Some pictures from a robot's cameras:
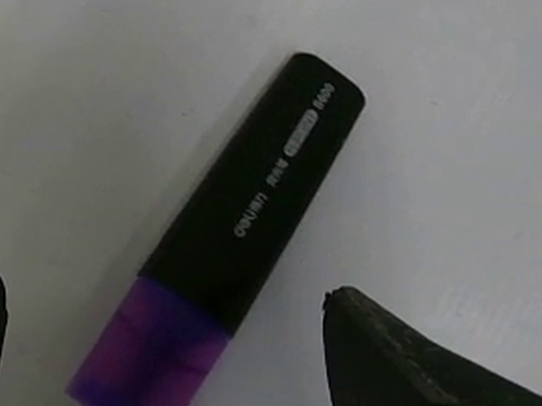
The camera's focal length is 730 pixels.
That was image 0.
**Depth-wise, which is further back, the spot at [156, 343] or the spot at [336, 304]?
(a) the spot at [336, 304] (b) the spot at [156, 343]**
b

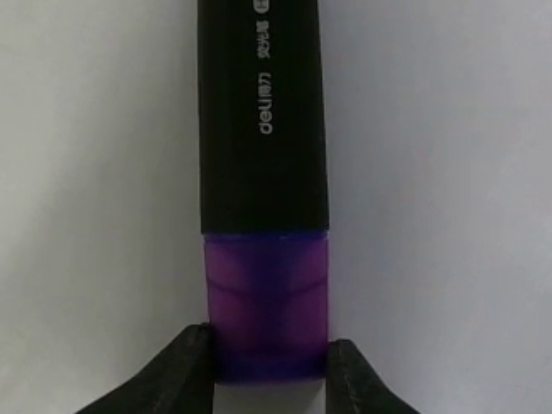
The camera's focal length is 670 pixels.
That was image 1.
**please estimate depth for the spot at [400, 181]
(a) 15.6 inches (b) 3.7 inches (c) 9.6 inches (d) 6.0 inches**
d

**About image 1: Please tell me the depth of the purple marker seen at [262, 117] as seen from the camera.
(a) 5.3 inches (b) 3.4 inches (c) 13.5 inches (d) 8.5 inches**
a

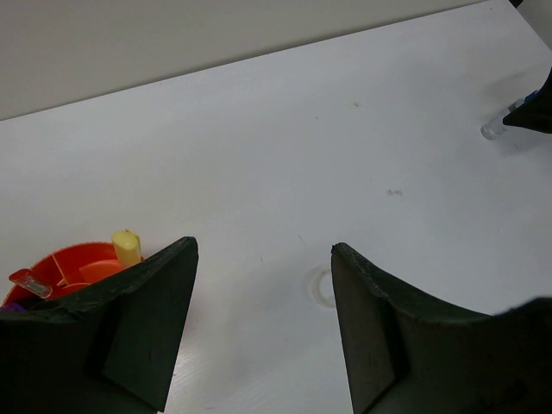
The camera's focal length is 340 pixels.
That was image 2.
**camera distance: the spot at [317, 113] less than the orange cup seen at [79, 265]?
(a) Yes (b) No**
b

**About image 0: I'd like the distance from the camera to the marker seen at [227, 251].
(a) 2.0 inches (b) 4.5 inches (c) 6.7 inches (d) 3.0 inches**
c

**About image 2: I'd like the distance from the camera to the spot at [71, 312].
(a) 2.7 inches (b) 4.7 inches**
a

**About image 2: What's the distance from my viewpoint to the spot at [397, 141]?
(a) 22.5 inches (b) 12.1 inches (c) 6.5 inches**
a

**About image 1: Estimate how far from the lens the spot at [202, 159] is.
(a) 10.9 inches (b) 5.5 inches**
b

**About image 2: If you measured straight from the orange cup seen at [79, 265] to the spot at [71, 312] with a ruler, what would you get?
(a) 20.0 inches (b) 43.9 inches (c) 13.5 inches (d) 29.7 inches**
c

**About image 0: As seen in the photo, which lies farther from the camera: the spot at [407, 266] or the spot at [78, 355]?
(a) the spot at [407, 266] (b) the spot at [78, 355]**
a

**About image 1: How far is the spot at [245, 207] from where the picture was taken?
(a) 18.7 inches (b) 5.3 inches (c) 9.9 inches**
b

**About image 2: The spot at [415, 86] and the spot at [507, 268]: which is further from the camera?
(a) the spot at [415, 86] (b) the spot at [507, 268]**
a

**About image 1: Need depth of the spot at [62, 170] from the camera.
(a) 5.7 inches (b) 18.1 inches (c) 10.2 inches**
a

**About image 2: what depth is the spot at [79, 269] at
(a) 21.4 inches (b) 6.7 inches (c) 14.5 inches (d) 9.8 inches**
c

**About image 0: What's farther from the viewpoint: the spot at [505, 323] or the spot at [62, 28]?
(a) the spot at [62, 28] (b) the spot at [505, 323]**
b

